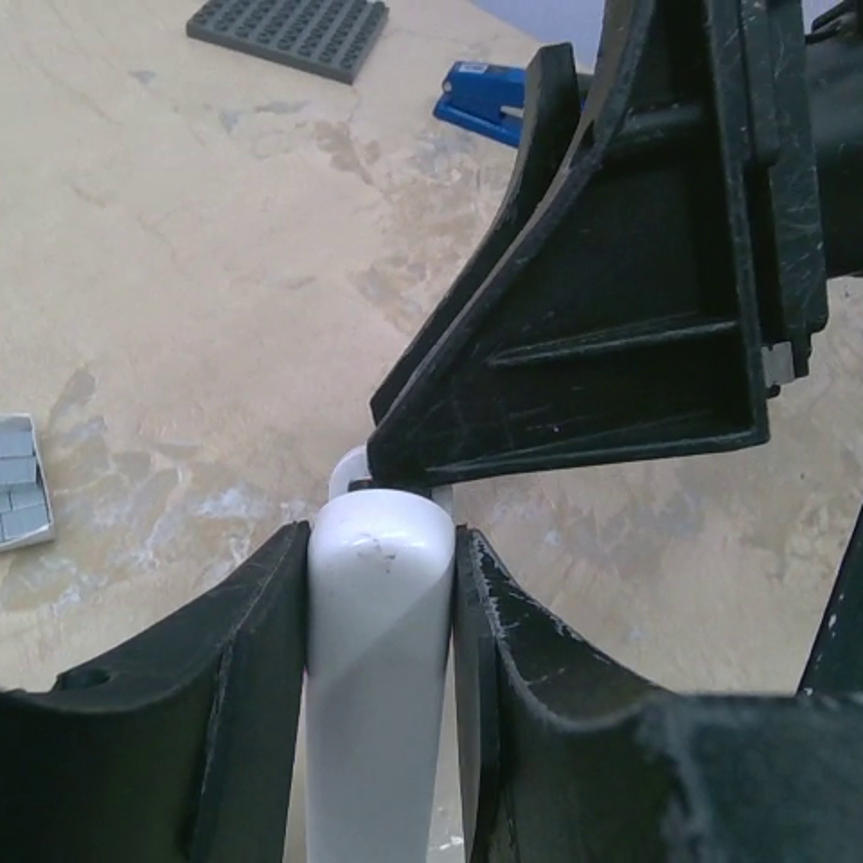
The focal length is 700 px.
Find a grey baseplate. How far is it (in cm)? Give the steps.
Location: (322, 36)
Edge pixels: (209, 42), (374, 42)
Size in pixels = 374 - 209 = 165 px
True size ~ 12.6 cm
Distance from the camera = focal length * true size / size in pixels = 700 * 12.6 / 165 = 53.5 cm
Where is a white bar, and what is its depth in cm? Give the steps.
Location: (382, 547)
Edge pixels: (308, 675), (443, 678)
Size in pixels = sqrt((443 - 308)**2 + (678 - 675)**2) = 135 px
True size ~ 2.5 cm
Distance from the camera = focal length * true size / size in pixels = 700 * 2.5 / 135 = 13.0 cm
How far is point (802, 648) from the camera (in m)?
0.32
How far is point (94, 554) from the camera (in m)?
0.27
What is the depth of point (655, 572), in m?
0.32
